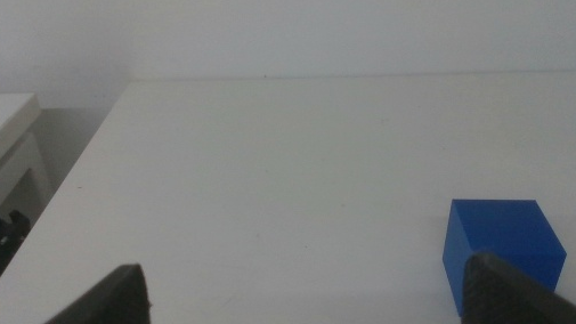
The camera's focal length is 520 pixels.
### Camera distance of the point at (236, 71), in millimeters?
626 mm

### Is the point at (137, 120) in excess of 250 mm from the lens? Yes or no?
Yes

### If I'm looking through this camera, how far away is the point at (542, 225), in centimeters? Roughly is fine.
30 cm

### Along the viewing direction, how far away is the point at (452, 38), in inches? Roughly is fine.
24 in

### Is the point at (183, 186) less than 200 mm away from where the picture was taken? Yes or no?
No

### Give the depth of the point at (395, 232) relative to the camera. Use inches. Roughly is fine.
15 in

